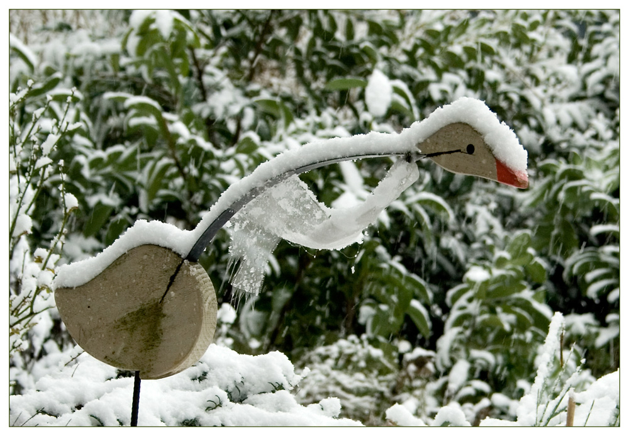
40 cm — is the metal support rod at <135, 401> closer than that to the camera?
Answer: No.
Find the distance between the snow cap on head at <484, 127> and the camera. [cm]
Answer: The snow cap on head at <484, 127> sits about 89.5 cm away.
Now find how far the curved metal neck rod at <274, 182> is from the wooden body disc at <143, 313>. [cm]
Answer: That's roughly 23.0 cm.
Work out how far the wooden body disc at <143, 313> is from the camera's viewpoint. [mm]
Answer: Looks like 1021 mm.
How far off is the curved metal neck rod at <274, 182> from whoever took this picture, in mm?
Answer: 977 mm or so.
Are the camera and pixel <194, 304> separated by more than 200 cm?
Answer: No.
